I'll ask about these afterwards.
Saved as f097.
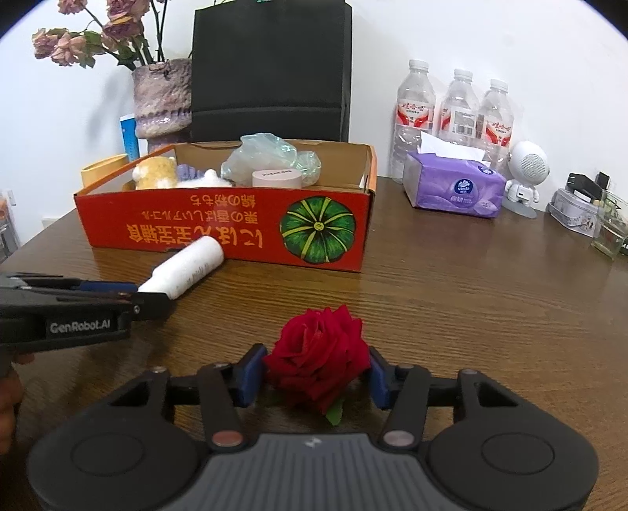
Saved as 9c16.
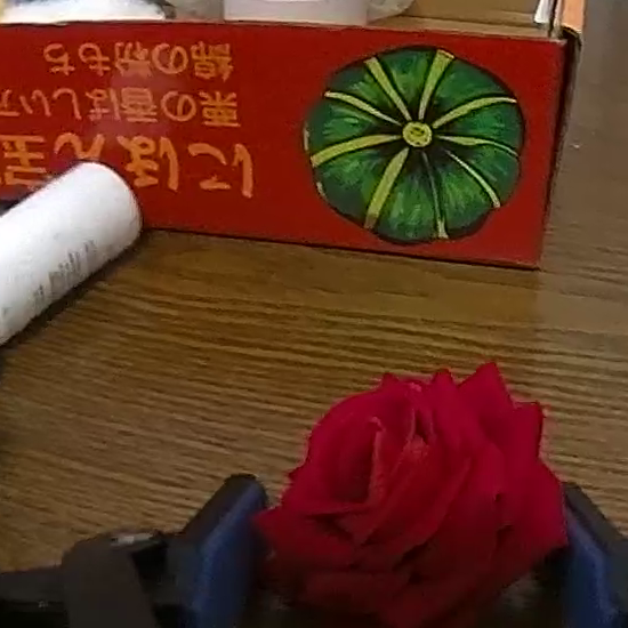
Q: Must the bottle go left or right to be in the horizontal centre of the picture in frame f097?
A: Right
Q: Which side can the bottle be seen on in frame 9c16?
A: Left
